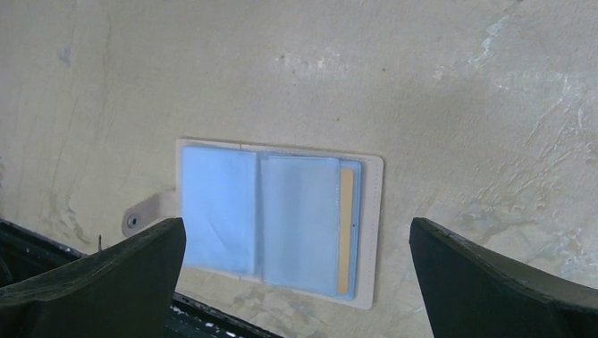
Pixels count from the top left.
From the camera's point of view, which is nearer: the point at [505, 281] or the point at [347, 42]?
The point at [505, 281]
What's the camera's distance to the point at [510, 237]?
Approx. 22 centimetres
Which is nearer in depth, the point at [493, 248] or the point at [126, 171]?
The point at [493, 248]
